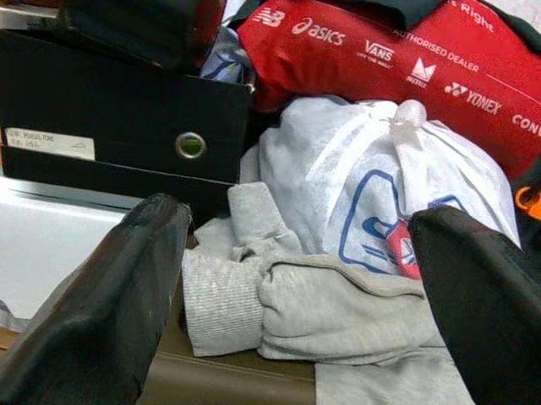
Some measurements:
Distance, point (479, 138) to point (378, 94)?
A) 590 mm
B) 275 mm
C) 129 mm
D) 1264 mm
C

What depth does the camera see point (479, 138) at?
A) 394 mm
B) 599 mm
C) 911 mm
A

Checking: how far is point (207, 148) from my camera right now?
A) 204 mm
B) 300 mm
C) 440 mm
B

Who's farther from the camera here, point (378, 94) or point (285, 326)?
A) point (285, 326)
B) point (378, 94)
B

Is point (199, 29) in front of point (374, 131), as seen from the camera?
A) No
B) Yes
B

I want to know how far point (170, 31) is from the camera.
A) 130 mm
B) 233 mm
B

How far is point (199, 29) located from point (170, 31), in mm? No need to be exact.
24 mm.

